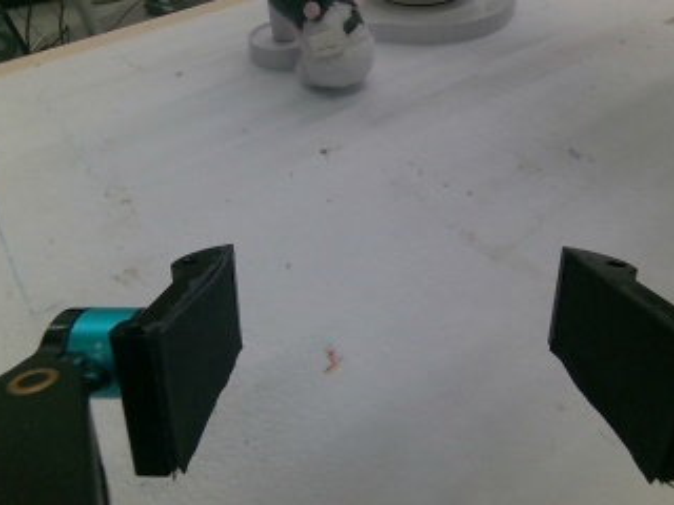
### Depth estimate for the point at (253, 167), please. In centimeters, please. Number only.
27.7

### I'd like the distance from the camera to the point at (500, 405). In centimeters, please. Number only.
16.7

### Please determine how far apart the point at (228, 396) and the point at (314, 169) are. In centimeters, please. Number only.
14.6

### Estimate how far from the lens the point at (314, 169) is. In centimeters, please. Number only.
27.3

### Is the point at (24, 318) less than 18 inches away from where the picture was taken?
yes

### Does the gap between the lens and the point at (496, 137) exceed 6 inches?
yes

